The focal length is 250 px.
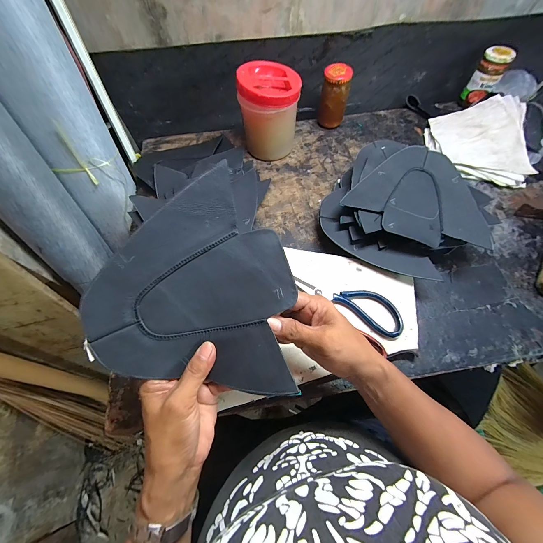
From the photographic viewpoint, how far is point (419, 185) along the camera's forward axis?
428 mm

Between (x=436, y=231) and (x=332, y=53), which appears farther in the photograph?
(x=332, y=53)

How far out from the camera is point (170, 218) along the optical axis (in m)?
0.227

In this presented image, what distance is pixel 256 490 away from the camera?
258mm

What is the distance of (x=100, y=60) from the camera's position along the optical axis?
52.6 cm

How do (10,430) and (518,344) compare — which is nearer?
(518,344)

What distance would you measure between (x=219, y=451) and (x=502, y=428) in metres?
0.806

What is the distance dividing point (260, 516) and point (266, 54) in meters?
0.743

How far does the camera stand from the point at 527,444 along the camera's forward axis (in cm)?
67.8

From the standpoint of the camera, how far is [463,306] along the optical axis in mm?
388

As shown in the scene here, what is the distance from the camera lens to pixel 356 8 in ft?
1.622

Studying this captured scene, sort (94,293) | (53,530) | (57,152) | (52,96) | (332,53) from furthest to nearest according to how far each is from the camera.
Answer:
(53,530)
(332,53)
(57,152)
(52,96)
(94,293)

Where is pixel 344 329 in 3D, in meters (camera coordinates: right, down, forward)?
(0.071, 0.056, 0.239)

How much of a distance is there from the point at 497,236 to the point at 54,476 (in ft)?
4.532

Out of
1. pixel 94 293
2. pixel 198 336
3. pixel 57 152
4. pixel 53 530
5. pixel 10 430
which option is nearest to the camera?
pixel 94 293

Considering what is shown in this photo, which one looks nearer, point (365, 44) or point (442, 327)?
point (442, 327)

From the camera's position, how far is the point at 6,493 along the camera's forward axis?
2.144ft

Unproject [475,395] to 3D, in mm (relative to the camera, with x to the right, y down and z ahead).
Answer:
(550, 336, 663)

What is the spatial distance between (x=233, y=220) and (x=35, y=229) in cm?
39.9

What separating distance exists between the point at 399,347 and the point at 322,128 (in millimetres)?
539

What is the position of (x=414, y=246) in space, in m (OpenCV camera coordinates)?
(0.229, -0.040, 0.394)

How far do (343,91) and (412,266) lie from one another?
42.1cm

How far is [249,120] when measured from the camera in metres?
0.495
